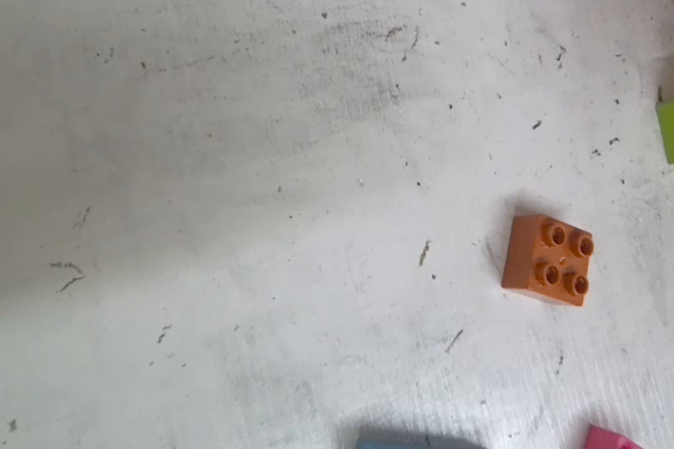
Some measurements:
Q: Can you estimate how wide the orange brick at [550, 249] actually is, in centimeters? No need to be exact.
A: approximately 4 cm
